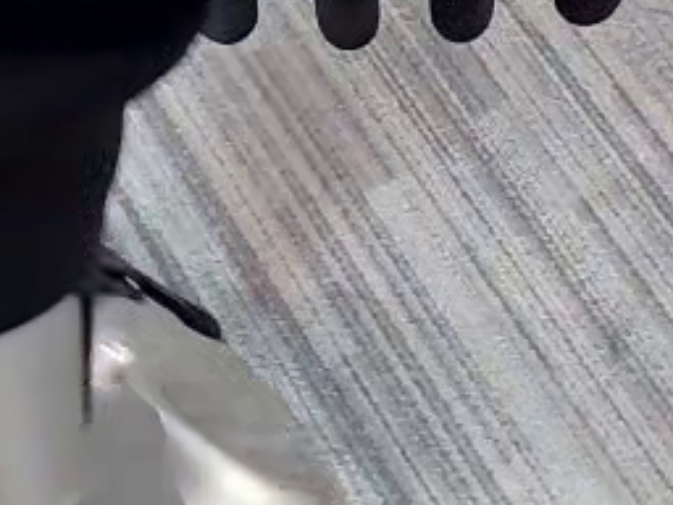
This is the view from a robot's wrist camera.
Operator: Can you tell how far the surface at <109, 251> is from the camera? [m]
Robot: 0.640m
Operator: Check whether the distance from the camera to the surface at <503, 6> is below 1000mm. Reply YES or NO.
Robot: YES
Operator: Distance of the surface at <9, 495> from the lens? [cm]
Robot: 7.7cm
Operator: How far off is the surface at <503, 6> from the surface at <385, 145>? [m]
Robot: 0.151m
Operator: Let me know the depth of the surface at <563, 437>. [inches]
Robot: 23.8in
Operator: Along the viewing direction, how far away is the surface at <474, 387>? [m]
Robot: 0.613m
